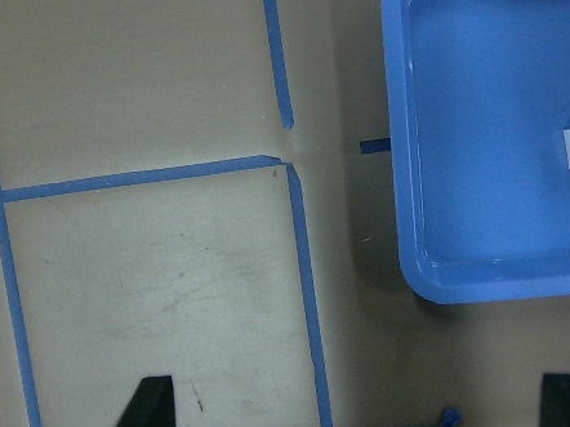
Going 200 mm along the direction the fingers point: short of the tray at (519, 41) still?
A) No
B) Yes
B

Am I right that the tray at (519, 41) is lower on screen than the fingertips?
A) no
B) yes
A

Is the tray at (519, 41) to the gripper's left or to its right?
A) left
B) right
B

